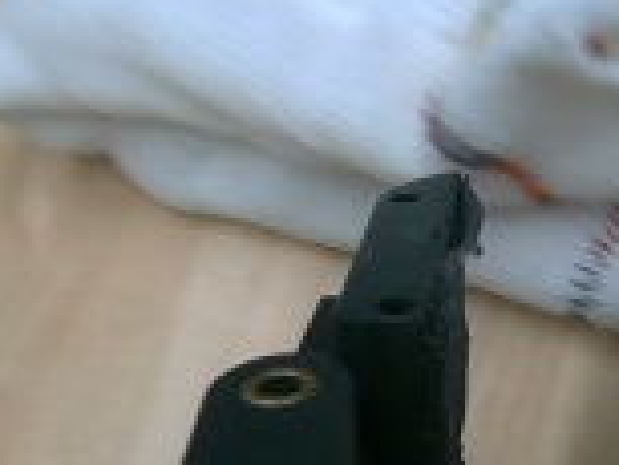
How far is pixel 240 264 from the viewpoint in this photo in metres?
0.161

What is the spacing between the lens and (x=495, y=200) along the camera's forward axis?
0.136m

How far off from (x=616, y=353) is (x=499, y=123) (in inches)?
1.59

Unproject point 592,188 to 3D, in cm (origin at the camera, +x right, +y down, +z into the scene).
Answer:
(4.3, -0.7, 12.8)

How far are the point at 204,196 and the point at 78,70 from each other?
2.8 centimetres

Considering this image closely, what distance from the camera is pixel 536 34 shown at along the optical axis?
118mm

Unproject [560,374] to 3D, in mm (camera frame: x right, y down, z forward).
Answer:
(39, 22, 132)

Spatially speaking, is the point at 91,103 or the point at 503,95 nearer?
the point at 503,95

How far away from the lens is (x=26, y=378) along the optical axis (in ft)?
0.537

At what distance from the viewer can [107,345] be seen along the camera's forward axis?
0.161 metres

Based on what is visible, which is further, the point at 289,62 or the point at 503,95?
the point at 289,62

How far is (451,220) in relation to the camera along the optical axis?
3.79 inches

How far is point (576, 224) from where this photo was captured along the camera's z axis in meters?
0.135

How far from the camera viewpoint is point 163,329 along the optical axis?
0.159 m

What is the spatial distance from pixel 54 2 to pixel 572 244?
0.303 ft

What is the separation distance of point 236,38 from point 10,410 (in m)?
0.073

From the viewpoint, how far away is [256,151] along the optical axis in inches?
6.20

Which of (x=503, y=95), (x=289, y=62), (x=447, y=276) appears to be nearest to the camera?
(x=447, y=276)

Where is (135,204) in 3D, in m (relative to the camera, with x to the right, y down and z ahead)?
(-0.030, -0.005, 0.174)

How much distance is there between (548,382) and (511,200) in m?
0.029

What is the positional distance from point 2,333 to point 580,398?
4.00 inches

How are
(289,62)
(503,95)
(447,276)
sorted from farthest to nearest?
(289,62) → (503,95) → (447,276)
